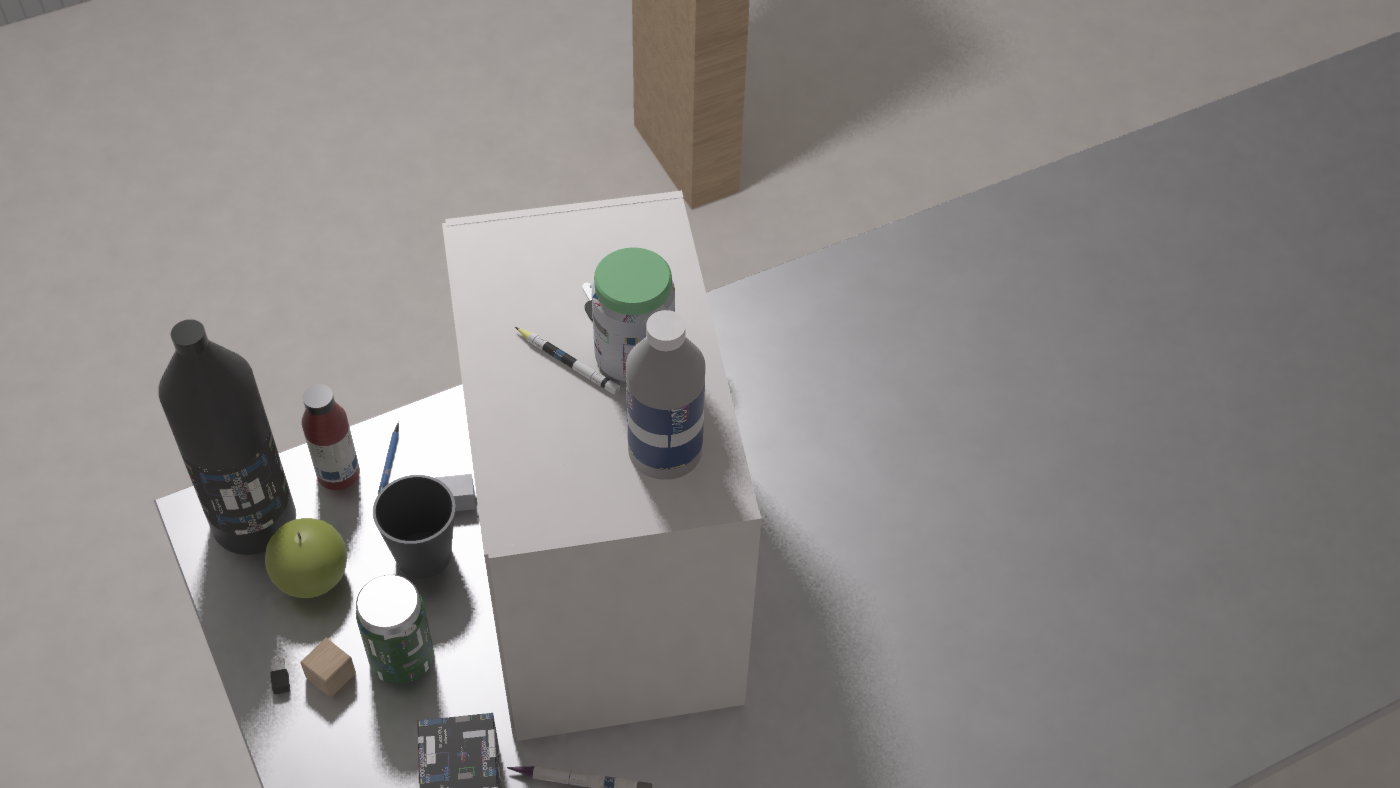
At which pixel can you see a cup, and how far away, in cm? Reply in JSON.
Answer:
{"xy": [416, 520], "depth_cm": 174.8}

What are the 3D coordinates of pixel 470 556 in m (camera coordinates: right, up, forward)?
(-0.237, -0.168, 1.750)

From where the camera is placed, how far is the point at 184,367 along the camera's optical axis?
1537 mm

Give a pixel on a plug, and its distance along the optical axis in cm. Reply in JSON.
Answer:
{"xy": [279, 676], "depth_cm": 164.9}

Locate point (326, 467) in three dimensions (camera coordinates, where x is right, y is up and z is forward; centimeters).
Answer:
(-38.8, -7.6, 176.2)

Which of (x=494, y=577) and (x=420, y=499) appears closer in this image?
(x=494, y=577)

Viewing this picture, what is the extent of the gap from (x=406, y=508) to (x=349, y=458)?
91 mm

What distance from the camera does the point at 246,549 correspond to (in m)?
1.737

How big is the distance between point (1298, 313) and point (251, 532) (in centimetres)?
120.0

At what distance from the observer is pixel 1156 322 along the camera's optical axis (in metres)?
1.956

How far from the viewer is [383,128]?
336.4 centimetres

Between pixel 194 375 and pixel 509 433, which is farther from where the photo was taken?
pixel 194 375

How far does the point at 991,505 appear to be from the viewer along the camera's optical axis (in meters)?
1.800

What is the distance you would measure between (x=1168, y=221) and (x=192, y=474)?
1171 millimetres

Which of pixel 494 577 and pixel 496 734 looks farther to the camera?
pixel 496 734

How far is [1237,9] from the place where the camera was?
3629 millimetres

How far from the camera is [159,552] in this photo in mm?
2770

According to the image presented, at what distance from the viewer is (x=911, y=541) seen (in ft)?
5.812

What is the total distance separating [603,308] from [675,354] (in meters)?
0.122
